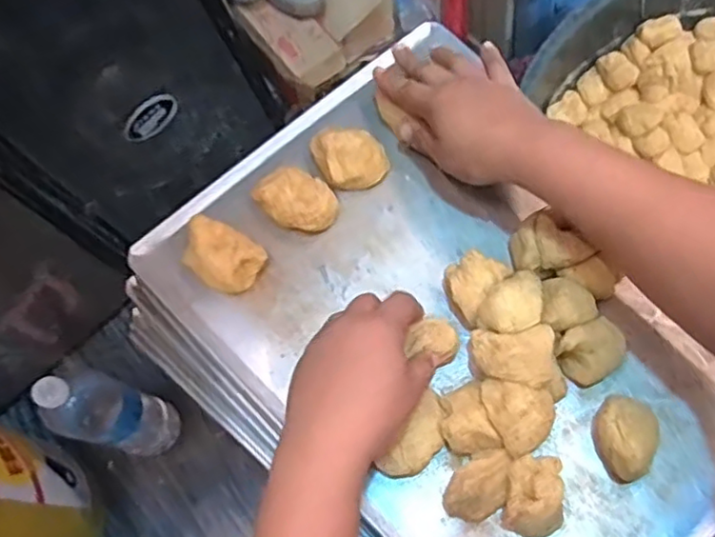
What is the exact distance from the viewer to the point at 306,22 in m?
0.92

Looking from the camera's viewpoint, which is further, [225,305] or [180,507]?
[180,507]

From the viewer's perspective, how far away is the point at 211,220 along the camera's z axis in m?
0.51

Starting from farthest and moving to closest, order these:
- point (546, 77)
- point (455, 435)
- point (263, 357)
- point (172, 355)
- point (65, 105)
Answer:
point (546, 77) > point (65, 105) > point (172, 355) > point (263, 357) > point (455, 435)

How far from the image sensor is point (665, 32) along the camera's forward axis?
859 mm

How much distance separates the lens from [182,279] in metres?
0.51

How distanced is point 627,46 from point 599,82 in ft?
0.21

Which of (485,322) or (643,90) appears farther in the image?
(643,90)

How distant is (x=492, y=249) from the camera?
1.615 feet

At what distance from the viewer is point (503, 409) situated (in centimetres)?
40.8

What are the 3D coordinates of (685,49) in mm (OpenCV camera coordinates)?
(451, -298, 843)

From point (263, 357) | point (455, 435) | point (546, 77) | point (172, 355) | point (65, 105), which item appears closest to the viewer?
point (455, 435)

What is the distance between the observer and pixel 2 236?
0.78m

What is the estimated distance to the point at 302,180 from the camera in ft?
1.68

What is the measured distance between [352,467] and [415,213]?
0.767 ft

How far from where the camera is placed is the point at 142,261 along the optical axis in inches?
20.37

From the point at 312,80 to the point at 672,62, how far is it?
1.601 ft

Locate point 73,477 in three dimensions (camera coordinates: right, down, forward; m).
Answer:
(-0.350, 0.270, 0.849)

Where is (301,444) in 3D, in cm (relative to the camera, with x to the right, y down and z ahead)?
(-2.9, 9.7, 34.5)

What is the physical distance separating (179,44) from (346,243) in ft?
1.29

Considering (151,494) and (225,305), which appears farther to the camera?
(151,494)

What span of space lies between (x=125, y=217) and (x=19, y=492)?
341mm

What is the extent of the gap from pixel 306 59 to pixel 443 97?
0.48 m
